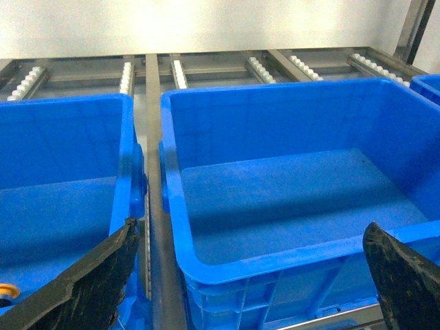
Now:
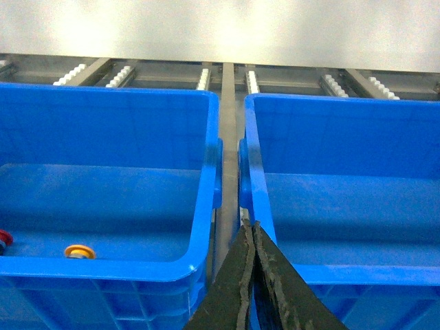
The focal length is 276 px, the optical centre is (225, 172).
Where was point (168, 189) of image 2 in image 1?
[97, 200]
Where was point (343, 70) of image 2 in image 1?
[266, 51]
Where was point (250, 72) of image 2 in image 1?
[175, 62]
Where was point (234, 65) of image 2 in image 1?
[158, 56]
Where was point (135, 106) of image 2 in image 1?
[41, 119]
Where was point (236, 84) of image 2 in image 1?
[162, 76]
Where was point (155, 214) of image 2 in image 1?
[86, 229]
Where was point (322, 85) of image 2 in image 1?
[248, 68]
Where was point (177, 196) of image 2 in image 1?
[107, 206]
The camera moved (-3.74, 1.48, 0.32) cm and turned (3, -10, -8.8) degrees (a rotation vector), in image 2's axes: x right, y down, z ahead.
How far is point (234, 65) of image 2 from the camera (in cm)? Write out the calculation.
Same point in image 1: (158, 56)
Lens distortion: small
Corrected for the turn = (158, 56) rotated by (-3, 10, 8.8) degrees = (225, 70)
Parallax in x = 225 − 234 = -9 px, too small to triangulate
Depth by eye ≈ 101.0 cm
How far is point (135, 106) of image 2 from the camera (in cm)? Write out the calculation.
Same point in image 1: (41, 119)
Lens distortion: small
Corrected for the turn = (41, 119) rotated by (-3, 10, 8.8) degrees = (113, 117)
Parallax in x = 113 − 135 = -22 px
Pixels from centre = 113 − 225 = -112 px
Depth = (focal length × move right − pixels from centre × move ahead) ÷ parallax = (276 × (-3.74) − (-112) × 0.32) ÷ (-22) = (-1032.24 − (-35.84)) ÷ (-22) = -996.4 ÷ (-22) = 45.3 cm
